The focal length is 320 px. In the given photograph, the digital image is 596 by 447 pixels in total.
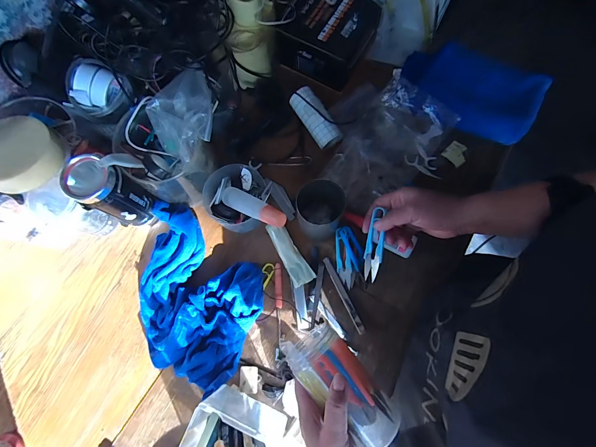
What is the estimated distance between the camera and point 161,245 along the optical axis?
1.638ft

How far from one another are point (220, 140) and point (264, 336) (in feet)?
1.071

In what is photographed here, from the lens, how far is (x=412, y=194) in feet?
1.254

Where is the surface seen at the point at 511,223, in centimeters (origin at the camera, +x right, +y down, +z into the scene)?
(23.2, 0.0, 34.4)

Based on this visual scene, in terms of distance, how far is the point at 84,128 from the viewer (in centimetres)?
48.2

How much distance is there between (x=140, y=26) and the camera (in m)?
0.458

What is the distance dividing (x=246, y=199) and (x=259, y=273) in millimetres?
115

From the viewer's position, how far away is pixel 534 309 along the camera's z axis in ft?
0.661

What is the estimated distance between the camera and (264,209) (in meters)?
0.428

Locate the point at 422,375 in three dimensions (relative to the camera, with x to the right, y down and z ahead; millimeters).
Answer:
(140, 171, 358)

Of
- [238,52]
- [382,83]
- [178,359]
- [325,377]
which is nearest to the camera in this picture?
[325,377]

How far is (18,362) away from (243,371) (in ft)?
1.123

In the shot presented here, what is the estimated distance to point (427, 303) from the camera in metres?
0.415

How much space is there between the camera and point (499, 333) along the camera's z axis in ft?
0.702

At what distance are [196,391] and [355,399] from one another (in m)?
0.253

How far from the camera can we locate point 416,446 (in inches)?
13.22

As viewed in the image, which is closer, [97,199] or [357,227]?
[97,199]

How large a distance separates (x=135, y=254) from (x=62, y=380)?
0.207 metres

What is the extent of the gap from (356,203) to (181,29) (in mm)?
381

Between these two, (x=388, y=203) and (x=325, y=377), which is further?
(x=388, y=203)

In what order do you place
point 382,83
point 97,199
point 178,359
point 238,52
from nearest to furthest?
point 97,199 → point 178,359 → point 238,52 → point 382,83

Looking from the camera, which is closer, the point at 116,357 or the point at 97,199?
the point at 97,199

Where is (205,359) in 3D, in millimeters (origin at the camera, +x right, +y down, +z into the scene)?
(-134, 196, 458)
